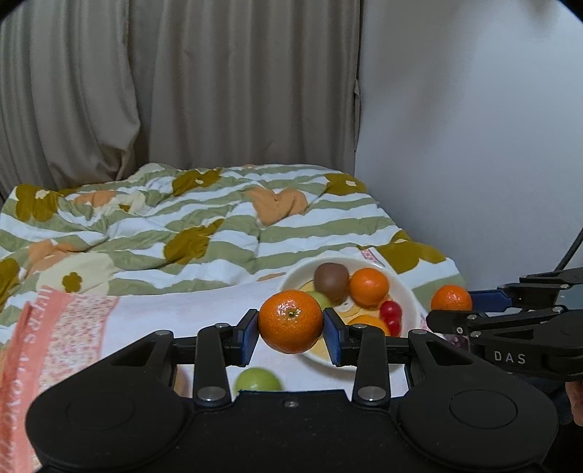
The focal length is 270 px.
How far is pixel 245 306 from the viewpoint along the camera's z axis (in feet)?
1.238

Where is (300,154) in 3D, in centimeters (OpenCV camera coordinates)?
(4.8, -56.2, 146.3)

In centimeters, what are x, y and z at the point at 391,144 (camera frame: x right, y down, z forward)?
(43.4, -47.5, 105.6)

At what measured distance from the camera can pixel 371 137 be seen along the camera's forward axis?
1191 millimetres

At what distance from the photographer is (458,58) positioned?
0.579 m

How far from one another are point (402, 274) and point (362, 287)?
0.279m

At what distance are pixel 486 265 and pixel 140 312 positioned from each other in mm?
909

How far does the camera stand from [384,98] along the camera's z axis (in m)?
1.010

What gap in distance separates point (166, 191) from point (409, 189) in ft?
3.238

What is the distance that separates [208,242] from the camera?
0.733m

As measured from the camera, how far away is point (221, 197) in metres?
0.985

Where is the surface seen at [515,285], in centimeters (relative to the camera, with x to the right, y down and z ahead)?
(17.8, 2.5, 16.1)

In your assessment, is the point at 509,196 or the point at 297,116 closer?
the point at 509,196

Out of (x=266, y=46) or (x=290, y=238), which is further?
(x=266, y=46)

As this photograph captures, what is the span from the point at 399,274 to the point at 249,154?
1057mm

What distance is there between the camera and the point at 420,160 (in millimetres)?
912

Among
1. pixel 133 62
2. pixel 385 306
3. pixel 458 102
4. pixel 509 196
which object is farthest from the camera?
pixel 133 62

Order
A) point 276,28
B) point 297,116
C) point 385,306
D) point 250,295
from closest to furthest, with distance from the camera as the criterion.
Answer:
point 385,306 → point 250,295 → point 276,28 → point 297,116

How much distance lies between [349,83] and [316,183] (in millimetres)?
604

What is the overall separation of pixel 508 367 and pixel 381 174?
1.202m

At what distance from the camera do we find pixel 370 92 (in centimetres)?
109.2

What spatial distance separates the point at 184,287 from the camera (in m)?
0.599
